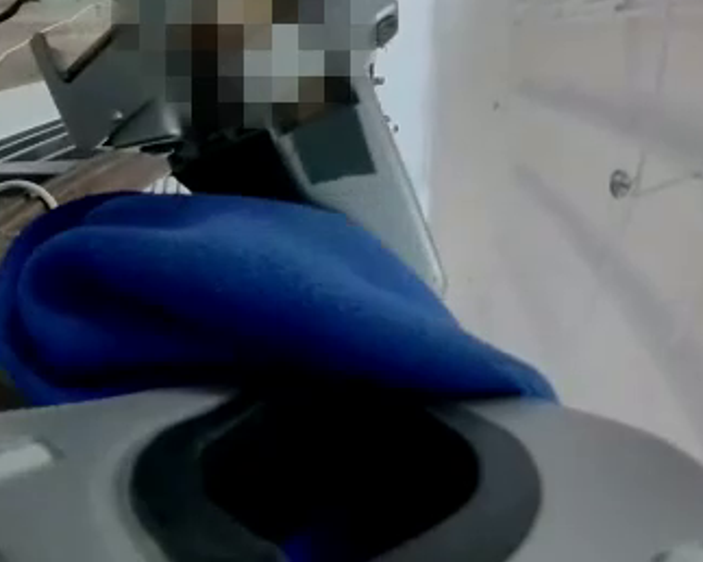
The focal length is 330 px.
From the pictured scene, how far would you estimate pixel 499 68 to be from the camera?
3.84 metres

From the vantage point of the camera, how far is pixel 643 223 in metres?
2.20

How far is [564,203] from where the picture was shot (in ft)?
10.60

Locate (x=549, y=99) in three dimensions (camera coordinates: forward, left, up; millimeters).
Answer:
(3119, -2386, 2016)

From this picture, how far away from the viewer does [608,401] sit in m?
2.66

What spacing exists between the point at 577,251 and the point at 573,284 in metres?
0.36

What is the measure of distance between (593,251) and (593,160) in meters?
0.91

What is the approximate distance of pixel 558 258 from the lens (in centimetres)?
344.0

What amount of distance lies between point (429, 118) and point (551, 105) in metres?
2.51

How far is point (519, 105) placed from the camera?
147.78 inches

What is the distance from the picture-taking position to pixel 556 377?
347.0cm

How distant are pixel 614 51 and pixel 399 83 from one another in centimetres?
381.4

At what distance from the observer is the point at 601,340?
2.80 metres

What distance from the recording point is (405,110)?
5290mm

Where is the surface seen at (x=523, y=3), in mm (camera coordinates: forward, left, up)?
(3037, -2370, 3521)

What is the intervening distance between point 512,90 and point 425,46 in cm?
191.5

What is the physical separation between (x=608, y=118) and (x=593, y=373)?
2452 millimetres

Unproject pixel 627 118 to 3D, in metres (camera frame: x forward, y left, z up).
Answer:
(2.115, -2.438, 1.250)
